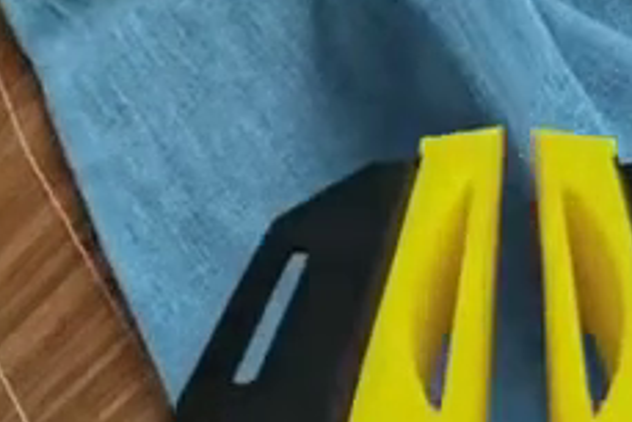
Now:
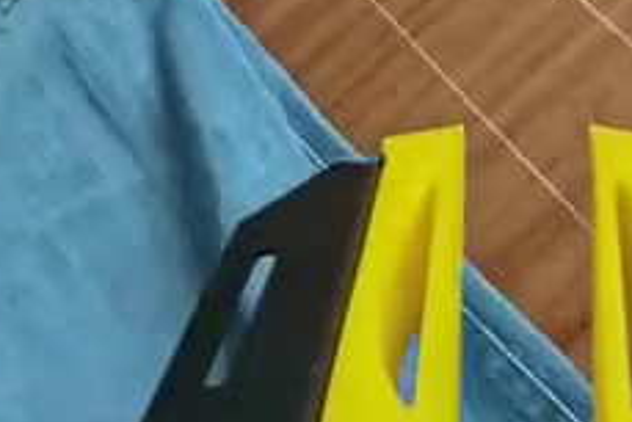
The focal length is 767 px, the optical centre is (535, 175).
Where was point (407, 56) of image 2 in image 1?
out of view
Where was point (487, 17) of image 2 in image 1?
out of view
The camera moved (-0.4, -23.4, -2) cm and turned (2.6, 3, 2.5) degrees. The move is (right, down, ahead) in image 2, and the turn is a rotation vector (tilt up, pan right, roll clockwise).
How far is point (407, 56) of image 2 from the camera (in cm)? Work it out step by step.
In image 1: out of view, so can't triangulate
Depth by eye ~ 36.2 cm
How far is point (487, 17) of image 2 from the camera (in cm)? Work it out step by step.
In image 1: out of view, so can't triangulate
Depth by eye ~ 36.0 cm
